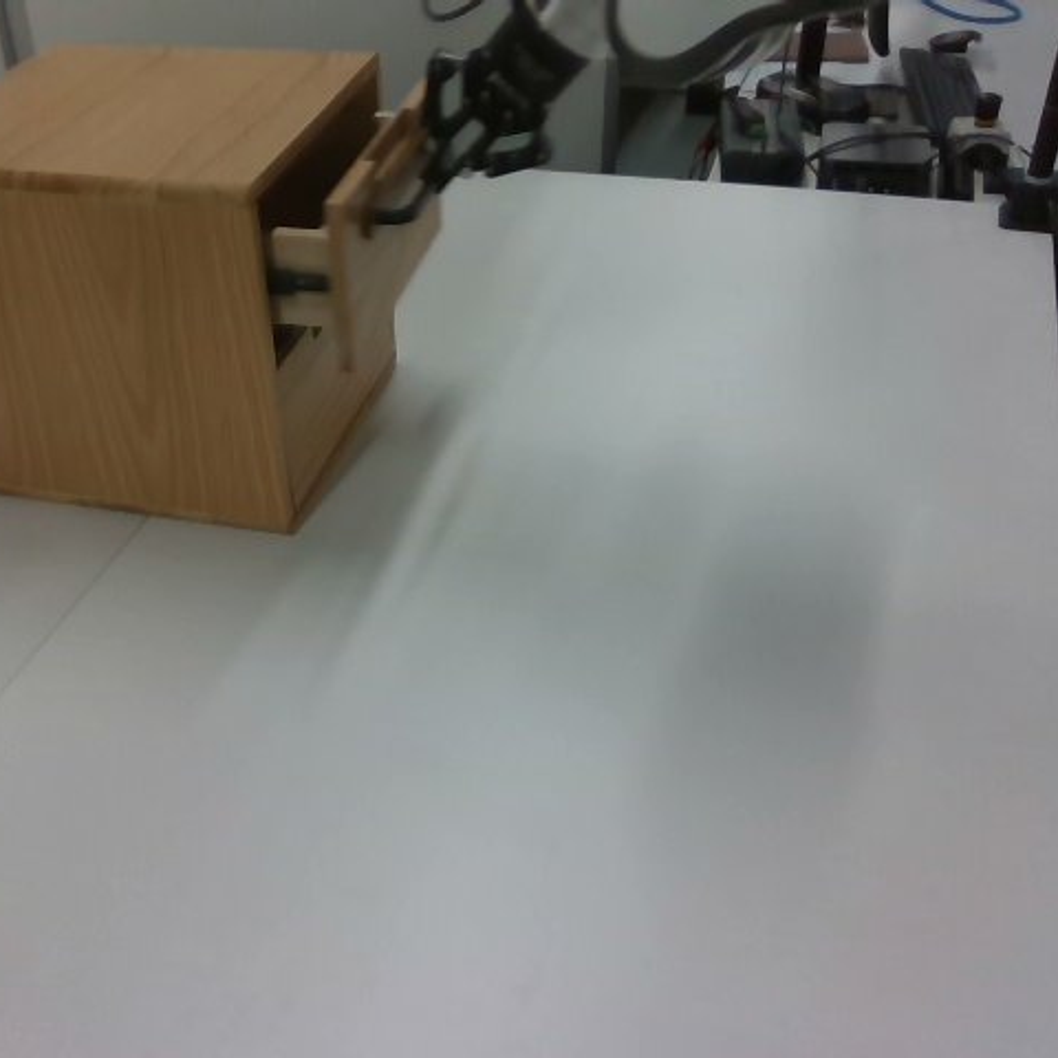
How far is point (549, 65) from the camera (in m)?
1.070
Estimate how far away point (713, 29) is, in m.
0.902
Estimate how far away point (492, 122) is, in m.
1.139
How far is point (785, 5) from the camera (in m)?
0.880
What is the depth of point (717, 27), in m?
0.900
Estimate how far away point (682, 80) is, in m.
0.934
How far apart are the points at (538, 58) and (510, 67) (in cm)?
2.5
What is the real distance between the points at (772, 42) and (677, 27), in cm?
12.6
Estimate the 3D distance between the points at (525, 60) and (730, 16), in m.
0.214
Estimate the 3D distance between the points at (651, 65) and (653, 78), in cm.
1.4
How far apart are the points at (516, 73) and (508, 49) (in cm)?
2.0
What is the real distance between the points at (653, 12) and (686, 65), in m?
0.042
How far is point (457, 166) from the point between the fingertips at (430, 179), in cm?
3.5
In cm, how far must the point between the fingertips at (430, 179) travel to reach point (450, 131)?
5.8
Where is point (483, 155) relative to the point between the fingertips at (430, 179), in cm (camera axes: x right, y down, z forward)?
4.3, -1.0, -4.2
